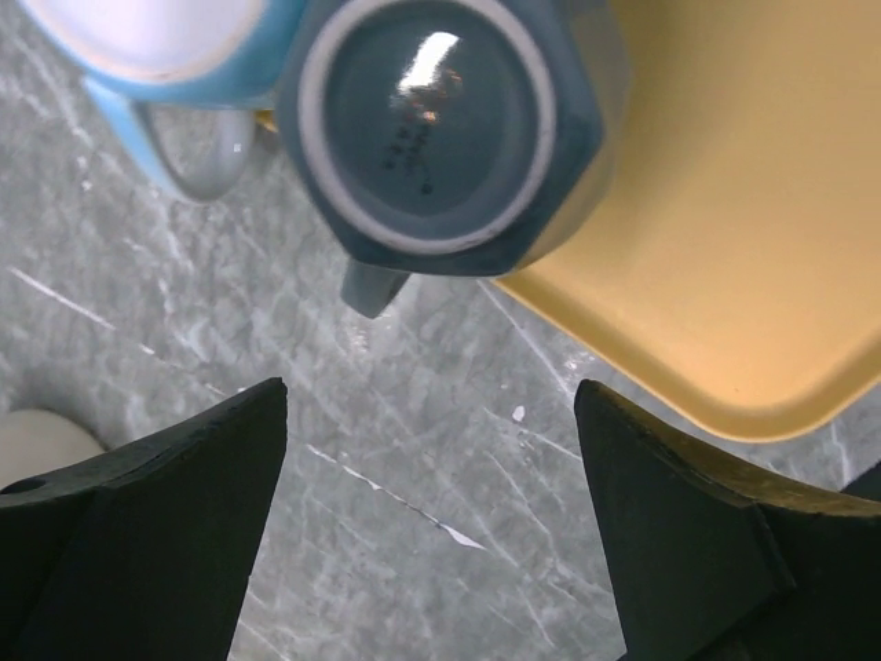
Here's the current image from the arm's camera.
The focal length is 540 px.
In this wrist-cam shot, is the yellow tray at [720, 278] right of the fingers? Yes
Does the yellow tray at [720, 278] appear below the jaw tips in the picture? No
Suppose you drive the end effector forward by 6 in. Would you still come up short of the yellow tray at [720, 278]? No
